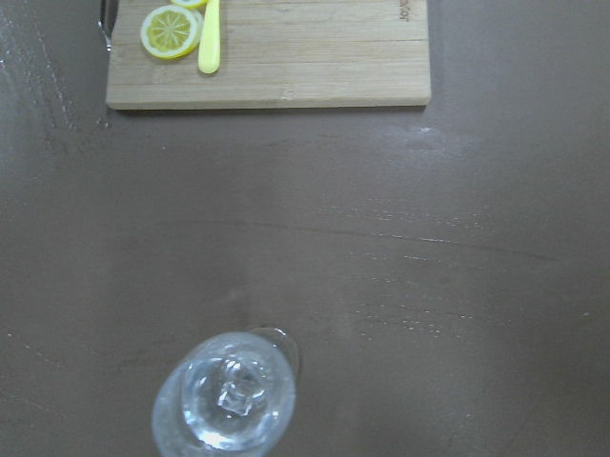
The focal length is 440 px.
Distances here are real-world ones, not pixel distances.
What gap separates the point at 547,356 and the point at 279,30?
41.1cm

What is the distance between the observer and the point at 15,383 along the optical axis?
0.420 metres

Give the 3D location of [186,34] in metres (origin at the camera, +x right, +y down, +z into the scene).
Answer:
(-0.121, -0.195, 0.447)

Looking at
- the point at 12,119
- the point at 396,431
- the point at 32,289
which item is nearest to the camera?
the point at 396,431

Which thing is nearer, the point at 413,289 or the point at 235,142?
the point at 413,289

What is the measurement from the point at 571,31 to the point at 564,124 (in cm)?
10.4

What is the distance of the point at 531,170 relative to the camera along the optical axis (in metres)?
0.438

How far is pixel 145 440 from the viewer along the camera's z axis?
0.409 m

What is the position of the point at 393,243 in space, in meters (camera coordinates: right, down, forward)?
(0.085, 0.016, 0.431)

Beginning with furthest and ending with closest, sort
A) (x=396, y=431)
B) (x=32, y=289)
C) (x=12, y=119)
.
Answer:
(x=12, y=119)
(x=32, y=289)
(x=396, y=431)

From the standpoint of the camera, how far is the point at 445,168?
0.441 meters

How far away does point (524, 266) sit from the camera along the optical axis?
1.387 feet

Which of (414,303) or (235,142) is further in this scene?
(235,142)

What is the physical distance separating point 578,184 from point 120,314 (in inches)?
18.35

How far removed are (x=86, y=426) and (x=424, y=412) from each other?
0.315 meters

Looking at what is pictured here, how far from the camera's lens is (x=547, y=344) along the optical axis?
41.0 cm

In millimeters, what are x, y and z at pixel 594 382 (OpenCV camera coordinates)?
(265, 143, 403)

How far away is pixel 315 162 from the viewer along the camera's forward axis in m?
0.447

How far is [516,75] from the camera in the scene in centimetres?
45.5

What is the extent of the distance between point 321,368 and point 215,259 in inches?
5.76

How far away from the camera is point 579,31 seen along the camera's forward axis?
18.14 inches

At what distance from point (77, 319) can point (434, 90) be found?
0.424m
